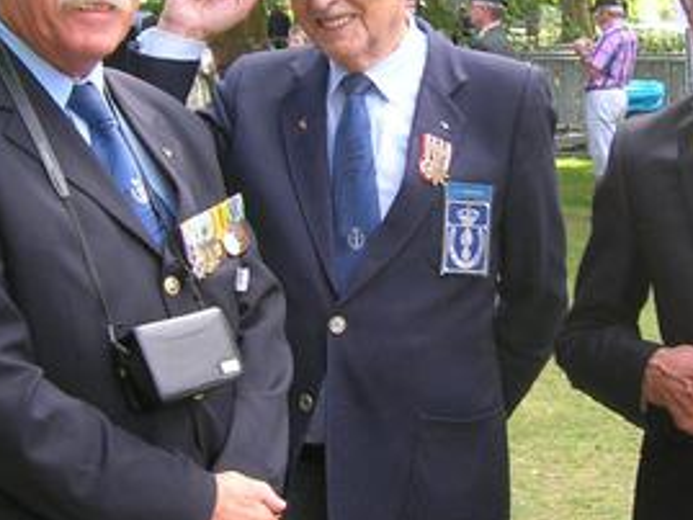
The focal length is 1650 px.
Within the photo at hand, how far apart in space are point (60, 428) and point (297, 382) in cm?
91

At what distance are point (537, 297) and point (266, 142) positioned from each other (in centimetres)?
61

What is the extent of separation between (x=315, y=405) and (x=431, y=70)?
69cm

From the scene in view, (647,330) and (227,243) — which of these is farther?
(647,330)

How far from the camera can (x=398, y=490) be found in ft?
10.1

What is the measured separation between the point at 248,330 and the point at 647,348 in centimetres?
71

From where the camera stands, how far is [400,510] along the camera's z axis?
10.0ft

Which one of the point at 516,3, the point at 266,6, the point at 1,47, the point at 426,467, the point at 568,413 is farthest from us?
the point at 266,6

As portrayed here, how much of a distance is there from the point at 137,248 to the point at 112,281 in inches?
3.1

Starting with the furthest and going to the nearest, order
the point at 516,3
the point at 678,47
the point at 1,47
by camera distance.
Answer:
the point at 678,47 → the point at 516,3 → the point at 1,47

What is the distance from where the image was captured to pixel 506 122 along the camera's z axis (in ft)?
10.6

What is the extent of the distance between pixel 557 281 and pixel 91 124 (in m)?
1.11

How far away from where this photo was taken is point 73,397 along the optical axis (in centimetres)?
235

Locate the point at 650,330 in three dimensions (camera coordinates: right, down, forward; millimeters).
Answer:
(1704, 397, 9223)

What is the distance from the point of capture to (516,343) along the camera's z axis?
10.8 feet

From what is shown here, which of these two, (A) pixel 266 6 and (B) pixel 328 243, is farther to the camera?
(A) pixel 266 6

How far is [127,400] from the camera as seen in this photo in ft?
7.93

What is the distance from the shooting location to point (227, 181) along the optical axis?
3.24 metres

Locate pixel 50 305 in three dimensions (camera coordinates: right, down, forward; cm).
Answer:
(-42, 6, 236)

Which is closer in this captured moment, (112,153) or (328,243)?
(112,153)

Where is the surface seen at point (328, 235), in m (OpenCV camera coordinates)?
(-0.03, -0.05, 3.15)

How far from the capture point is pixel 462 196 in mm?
3161

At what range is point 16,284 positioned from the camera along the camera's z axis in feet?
7.71
